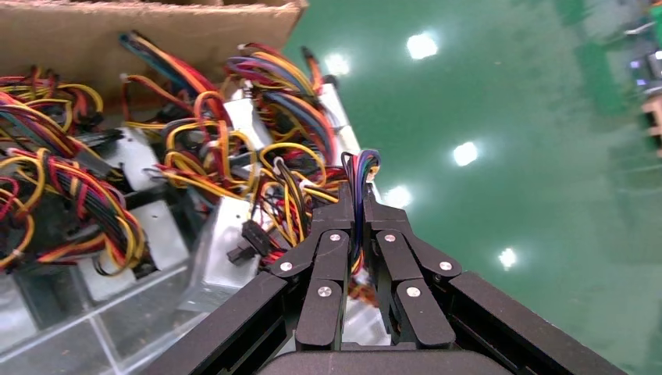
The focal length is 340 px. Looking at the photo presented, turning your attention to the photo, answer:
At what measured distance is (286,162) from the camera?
0.412 meters

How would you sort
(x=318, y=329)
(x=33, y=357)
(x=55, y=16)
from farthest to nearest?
(x=33, y=357) → (x=55, y=16) → (x=318, y=329)

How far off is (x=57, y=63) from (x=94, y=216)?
0.556 ft

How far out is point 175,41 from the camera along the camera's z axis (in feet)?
1.135

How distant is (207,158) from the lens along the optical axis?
321mm

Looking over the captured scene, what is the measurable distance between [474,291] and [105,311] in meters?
0.456

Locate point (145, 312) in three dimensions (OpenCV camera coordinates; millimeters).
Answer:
(-237, 154, 428)

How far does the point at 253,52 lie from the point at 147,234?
0.232m

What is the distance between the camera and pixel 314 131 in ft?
1.313

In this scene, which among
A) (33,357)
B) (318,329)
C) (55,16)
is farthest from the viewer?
(33,357)

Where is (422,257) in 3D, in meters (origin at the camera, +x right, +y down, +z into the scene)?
(0.028, 0.021, 0.106)

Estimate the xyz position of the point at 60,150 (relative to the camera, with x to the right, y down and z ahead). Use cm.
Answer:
(-20.1, -3.0, 24.9)

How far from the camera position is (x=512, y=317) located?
81 millimetres

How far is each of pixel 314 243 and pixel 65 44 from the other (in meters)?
0.315

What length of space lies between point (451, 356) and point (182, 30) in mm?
379

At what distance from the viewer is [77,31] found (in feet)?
0.928

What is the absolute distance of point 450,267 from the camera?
0.332ft

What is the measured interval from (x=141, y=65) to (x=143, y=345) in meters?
0.333

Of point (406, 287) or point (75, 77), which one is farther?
point (75, 77)

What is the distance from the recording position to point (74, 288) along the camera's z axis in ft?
1.266

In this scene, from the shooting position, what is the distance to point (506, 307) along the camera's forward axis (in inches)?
3.33

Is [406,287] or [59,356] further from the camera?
[59,356]
